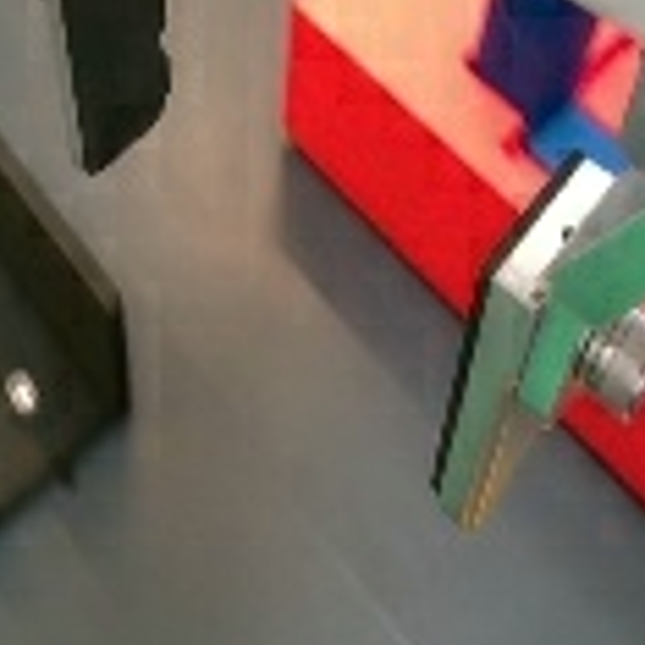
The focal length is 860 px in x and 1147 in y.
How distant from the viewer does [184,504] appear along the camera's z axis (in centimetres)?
29.9

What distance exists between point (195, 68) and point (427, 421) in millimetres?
175

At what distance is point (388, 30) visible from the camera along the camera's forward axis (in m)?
0.350

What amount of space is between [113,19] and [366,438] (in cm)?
17.9

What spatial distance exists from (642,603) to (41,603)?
0.205 meters

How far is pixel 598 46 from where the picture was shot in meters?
0.358

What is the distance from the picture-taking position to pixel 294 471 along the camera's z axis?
310mm

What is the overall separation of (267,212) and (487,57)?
0.099m

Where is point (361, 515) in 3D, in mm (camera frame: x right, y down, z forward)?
(13, 52, 305)

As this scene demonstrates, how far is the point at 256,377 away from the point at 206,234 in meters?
0.060

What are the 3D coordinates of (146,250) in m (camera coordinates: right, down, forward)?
(-0.073, -0.022, 0.354)

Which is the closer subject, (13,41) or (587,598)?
(587,598)

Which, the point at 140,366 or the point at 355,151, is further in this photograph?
the point at 355,151

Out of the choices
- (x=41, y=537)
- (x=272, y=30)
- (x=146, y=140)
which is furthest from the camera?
(x=272, y=30)

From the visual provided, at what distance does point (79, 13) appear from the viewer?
6.44 inches

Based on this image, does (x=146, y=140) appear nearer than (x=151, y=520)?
No

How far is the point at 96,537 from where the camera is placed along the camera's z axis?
28.8 centimetres

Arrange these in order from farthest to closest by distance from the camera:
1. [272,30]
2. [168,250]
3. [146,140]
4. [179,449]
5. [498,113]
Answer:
[272,30] > [146,140] > [168,250] > [498,113] > [179,449]

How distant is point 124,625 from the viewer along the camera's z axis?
274 millimetres

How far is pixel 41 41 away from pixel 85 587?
220 mm

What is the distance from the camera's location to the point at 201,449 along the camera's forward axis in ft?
1.020

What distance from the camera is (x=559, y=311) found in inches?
4.53

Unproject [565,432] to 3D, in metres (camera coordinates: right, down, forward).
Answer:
(0.091, 0.032, 0.333)
